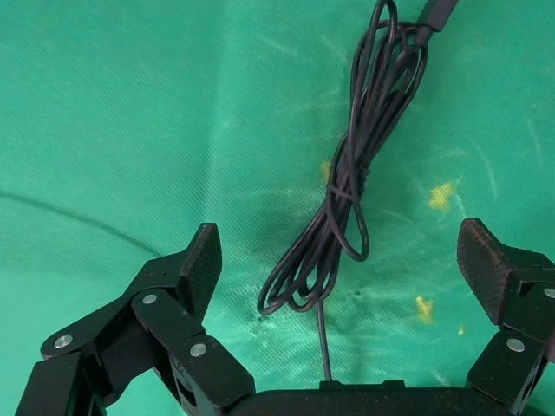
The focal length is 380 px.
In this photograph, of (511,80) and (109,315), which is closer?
(109,315)

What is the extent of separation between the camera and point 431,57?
0.175 m

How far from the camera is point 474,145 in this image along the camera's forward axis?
0.182m

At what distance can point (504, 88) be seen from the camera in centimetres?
18.0

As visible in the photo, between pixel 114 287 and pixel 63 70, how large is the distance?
0.304 feet

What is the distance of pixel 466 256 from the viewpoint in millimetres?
139

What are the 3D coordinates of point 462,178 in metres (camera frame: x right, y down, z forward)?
(0.094, -0.015, 0.183)

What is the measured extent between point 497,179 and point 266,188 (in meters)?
0.119

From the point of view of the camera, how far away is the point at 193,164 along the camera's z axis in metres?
0.171

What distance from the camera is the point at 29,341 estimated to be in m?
0.173

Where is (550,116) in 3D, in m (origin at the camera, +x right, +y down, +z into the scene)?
(0.142, -0.048, 0.183)

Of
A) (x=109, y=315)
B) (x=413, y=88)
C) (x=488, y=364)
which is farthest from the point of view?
(x=413, y=88)

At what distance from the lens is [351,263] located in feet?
0.601

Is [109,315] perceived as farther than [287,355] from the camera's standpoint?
No

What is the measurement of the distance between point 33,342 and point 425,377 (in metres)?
0.189

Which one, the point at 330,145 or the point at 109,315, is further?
the point at 330,145

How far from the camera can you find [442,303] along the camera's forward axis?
0.191 m

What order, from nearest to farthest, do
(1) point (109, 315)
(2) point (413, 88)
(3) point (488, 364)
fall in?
(3) point (488, 364)
(1) point (109, 315)
(2) point (413, 88)

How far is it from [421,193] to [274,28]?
0.338 ft

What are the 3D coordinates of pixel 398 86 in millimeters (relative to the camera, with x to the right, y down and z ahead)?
(54, -54, 165)

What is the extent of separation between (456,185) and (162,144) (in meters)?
0.141

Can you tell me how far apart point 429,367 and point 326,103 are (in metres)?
0.148

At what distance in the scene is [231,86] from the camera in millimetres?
168
